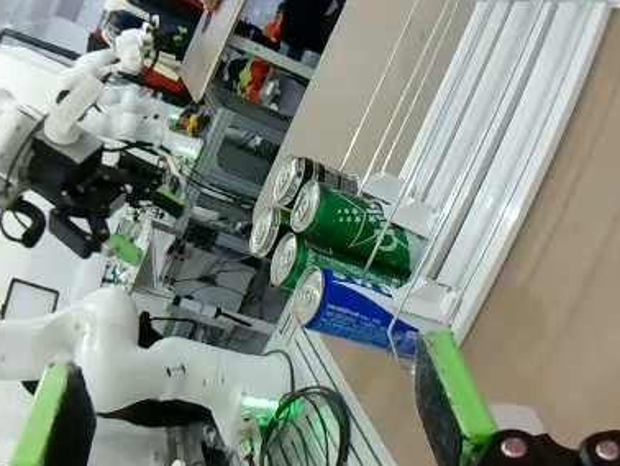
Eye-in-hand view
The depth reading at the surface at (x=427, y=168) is 63 cm.
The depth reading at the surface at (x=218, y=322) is 333 cm.
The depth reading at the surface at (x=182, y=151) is 289 cm.
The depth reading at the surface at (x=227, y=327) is 341 cm.
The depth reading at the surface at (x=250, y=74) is 478 cm.
